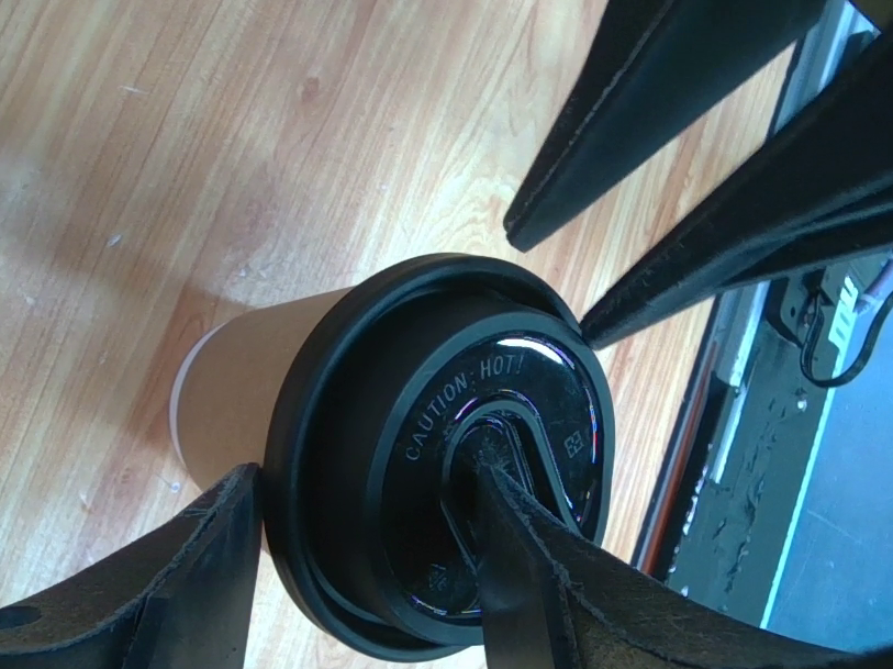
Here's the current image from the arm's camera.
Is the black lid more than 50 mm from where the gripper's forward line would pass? No.
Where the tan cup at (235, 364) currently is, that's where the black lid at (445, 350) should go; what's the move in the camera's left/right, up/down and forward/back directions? Left 48 mm, down 0 mm, forward 48 mm.
